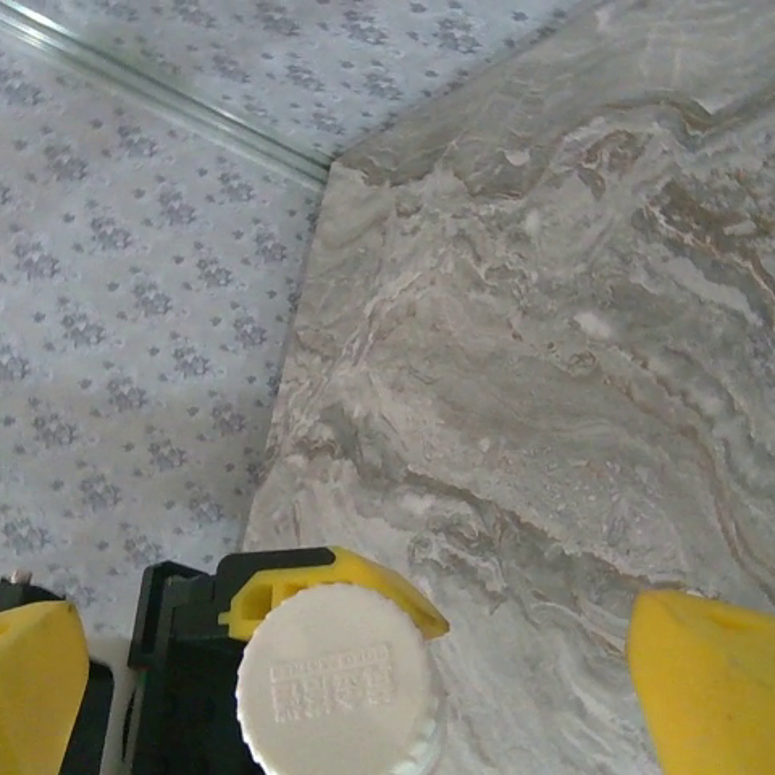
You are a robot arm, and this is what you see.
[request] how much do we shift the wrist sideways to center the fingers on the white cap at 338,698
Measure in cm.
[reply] 0.3 cm to the left.
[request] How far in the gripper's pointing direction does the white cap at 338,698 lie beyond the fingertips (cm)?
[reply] 1.8 cm.
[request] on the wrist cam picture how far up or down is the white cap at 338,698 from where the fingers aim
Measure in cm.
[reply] 3.8 cm down.
